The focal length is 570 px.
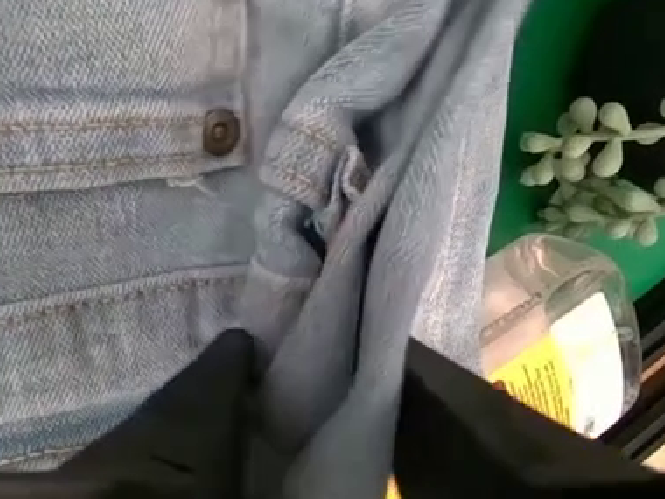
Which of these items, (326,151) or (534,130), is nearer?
(326,151)

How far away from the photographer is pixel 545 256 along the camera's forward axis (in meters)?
0.211

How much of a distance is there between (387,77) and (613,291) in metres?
0.135

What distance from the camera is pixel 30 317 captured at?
11.3cm

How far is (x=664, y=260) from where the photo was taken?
0.886ft

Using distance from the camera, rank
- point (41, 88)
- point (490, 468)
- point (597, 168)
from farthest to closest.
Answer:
point (597, 168)
point (41, 88)
point (490, 468)

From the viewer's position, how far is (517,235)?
22.3 centimetres

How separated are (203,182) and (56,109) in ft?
0.118

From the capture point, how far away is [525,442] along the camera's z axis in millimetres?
67

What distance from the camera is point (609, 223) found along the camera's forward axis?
20.2cm

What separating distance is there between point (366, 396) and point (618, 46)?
0.547 feet

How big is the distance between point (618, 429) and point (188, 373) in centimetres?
25.6

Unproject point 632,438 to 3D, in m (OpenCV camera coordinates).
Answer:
(0.139, 0.089, 0.282)

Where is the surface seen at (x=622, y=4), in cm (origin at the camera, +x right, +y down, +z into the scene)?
(9.7, -8.3, 21.0)

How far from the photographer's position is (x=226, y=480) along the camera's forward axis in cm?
7.1

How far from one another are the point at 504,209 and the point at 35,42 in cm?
16.8

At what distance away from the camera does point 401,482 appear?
0.091 meters

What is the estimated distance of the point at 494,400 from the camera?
0.254 ft

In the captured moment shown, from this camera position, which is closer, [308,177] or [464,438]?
[464,438]

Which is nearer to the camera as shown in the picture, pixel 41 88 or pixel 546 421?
pixel 546 421

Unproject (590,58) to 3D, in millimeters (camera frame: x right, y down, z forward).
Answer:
(90, -67, 217)

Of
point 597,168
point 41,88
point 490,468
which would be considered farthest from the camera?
point 597,168

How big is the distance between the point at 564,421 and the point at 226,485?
6.58 inches
